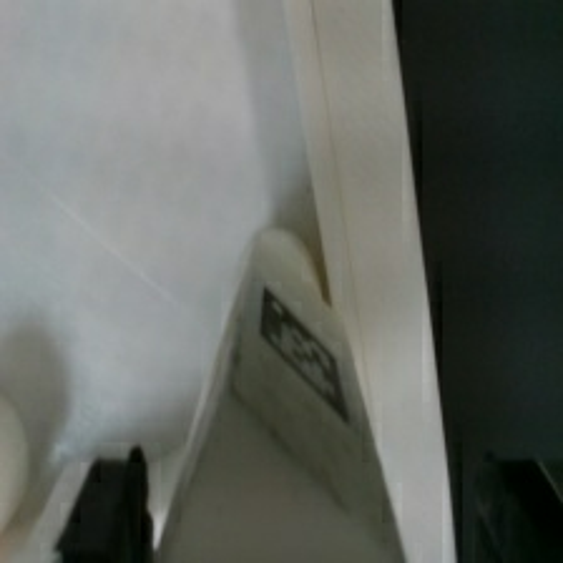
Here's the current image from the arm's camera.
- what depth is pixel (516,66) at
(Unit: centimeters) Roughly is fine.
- Approx. 13 cm
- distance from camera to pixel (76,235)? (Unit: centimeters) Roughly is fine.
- Approx. 13 cm
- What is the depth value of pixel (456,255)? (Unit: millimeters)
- Approx. 135 mm
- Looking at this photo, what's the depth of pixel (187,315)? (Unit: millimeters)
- Approx. 136 mm
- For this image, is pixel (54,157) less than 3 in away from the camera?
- No
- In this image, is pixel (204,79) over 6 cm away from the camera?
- Yes
